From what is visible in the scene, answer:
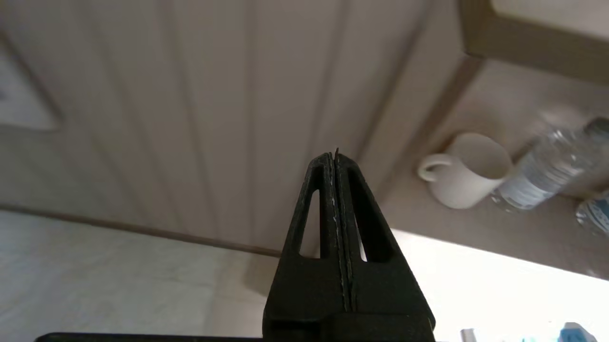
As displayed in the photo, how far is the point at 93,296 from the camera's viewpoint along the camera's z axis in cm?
99.8

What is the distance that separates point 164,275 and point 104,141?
55.7 cm

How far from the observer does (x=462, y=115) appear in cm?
47.6

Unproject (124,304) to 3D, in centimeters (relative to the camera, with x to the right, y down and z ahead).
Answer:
(-59.1, 41.7, 99.8)

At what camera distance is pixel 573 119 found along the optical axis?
43.8 centimetres

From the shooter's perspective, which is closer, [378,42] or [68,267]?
[378,42]

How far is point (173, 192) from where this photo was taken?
2.830 feet

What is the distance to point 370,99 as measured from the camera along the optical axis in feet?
1.68

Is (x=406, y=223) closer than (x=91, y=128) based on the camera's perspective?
Yes

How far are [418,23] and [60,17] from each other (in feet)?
1.69

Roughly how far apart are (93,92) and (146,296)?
0.72 meters

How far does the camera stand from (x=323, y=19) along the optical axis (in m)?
0.41

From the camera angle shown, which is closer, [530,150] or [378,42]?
[378,42]

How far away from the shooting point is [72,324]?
0.95 m

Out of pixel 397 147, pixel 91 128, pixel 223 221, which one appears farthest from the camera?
pixel 223 221

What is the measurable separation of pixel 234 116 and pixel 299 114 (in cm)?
12.8

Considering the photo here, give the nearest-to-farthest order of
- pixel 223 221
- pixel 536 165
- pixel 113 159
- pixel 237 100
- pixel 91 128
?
pixel 536 165 < pixel 237 100 < pixel 91 128 < pixel 113 159 < pixel 223 221

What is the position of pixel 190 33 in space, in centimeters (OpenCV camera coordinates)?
(-17.0, -21.2, 45.1)

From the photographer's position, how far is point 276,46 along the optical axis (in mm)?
452

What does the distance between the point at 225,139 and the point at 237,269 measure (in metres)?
0.63

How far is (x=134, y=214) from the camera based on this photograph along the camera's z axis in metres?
1.01

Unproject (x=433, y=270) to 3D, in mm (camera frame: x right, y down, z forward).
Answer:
(190, 139, 457)

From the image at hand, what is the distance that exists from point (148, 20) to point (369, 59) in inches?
12.83
